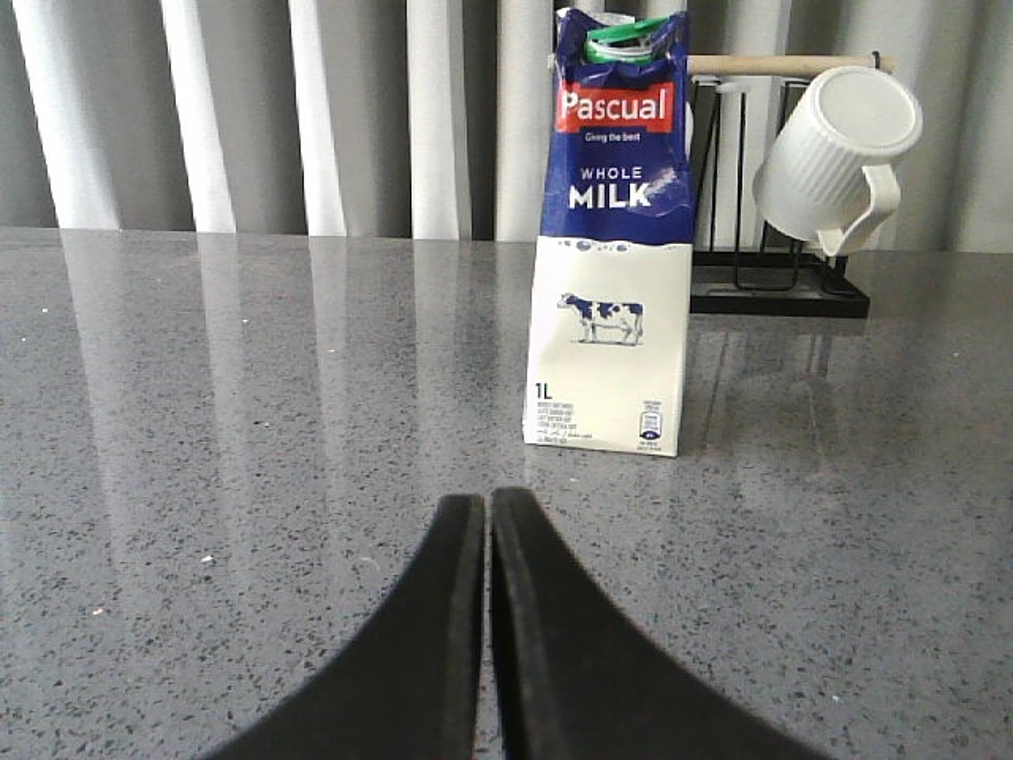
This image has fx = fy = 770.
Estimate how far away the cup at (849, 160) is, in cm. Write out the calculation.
Actual span ≈ 8.5 cm
Edges: (785, 125), (900, 189)
Span in the image = √((900 - 785)² + (189 - 125)²) = 132 px
Depth = focal length · actual span / span in the image = 770 · 8.5 / 132 = 49.6 cm
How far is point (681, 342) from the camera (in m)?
0.362
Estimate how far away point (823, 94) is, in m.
0.497
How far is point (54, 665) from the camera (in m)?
0.257
